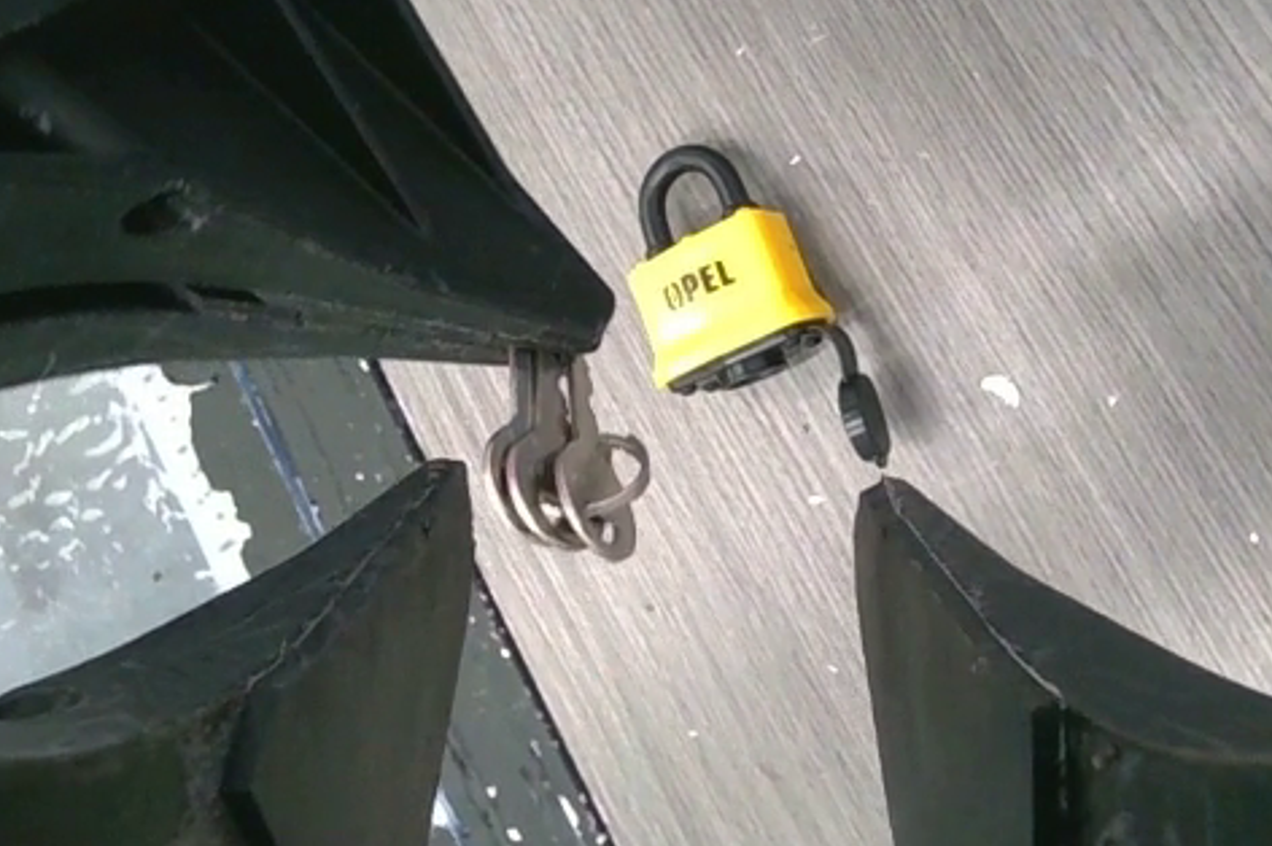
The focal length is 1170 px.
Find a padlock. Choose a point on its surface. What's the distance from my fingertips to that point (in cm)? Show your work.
Where the fingertips would meet: at (661, 491), depth ≈ 14.9 cm
Padlock: at (739, 313), depth ≈ 30.5 cm
Forward = object depth − fingertip depth = 30.5 − 14.9 = 15.6 cm
Right of the fingertips ≈ 1.7 cm
Down from the fingertips ≈ -2.9 cm
Total distance = √(forward² + right² + down²) = √(15.6² + 1.7² + (-2.9)²) = 16.0 cm
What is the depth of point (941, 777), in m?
0.100
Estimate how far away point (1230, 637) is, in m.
0.279
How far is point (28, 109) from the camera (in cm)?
12.0
